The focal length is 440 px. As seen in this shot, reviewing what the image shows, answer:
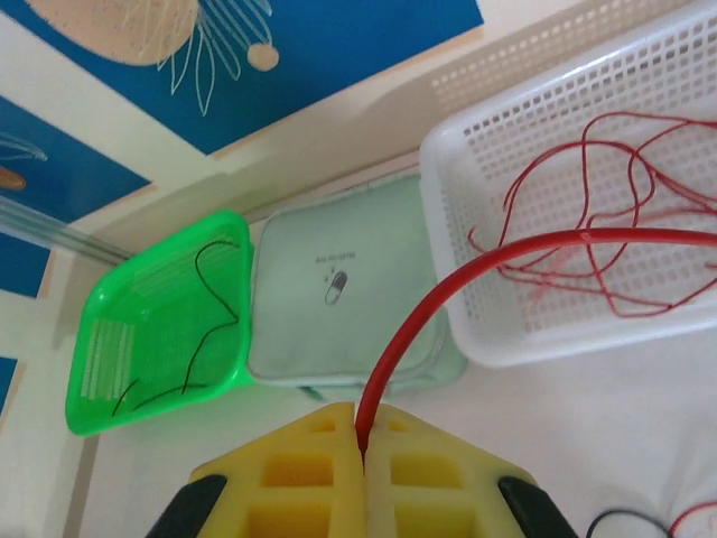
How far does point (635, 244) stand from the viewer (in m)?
0.418

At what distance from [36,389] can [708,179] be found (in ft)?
3.248

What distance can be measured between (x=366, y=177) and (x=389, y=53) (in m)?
0.206

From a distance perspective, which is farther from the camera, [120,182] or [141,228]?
[141,228]

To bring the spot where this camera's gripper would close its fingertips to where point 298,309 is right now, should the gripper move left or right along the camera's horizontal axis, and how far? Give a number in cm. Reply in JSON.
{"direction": "left", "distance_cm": 6.8}

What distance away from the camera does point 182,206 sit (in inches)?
30.37

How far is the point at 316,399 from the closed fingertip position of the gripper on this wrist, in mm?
438

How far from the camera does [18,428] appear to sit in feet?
2.355

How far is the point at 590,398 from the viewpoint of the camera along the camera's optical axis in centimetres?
40.0

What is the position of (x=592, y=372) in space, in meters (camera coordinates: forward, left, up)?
(0.407, -0.220, -0.097)

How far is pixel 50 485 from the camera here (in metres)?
0.740

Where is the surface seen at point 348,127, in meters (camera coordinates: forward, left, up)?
(0.598, 0.010, 0.193)

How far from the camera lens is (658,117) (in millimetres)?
435

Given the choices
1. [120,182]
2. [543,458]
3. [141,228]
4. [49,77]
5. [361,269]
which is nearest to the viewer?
[543,458]

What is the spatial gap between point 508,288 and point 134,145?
1.779 ft

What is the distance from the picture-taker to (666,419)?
367mm

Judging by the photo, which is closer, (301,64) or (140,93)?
(301,64)

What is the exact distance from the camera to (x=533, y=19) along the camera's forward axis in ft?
1.492

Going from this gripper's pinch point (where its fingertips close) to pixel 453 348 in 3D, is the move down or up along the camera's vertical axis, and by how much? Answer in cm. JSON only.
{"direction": "down", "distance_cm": 4.3}

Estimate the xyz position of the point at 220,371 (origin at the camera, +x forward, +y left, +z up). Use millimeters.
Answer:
(652, 202, -152)

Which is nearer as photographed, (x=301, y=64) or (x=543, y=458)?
(x=543, y=458)

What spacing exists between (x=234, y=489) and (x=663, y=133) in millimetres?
520

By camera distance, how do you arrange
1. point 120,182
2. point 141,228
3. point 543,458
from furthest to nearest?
point 141,228 > point 120,182 > point 543,458

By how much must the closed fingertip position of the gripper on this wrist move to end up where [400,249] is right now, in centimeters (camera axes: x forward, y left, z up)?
(36.5, -4.5, 5.4)

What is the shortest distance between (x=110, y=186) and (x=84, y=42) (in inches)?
11.40

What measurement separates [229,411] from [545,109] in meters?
0.551

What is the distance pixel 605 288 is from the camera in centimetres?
41.7
